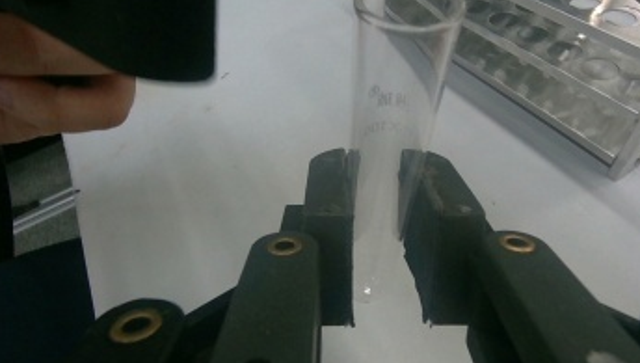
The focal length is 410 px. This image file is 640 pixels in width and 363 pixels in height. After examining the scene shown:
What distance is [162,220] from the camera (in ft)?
0.815

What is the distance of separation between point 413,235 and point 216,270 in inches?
6.15

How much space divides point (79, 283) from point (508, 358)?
28.9 cm

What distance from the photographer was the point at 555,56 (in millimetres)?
215

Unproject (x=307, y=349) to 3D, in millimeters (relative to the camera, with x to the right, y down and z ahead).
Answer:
(-1, 21, 51)

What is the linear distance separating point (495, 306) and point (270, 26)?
0.357 m

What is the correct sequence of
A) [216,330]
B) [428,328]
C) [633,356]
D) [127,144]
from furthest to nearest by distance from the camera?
1. [127,144]
2. [428,328]
3. [216,330]
4. [633,356]

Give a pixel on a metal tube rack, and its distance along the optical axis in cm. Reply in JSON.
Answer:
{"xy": [605, 67], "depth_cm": 19.7}

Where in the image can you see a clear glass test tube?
[391, 123]

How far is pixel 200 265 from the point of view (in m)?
0.224

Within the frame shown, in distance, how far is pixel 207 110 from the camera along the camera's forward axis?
0.310m

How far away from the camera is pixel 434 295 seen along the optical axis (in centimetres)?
7.9

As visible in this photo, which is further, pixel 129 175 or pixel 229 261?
pixel 129 175

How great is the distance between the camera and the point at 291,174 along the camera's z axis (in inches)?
10.04

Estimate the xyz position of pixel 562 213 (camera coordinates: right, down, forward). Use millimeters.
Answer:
(128, 17, 204)

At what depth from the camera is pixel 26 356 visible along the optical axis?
9.84 inches

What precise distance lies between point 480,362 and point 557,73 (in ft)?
0.646

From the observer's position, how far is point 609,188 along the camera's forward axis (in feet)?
0.685

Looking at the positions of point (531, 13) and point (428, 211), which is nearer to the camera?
point (428, 211)
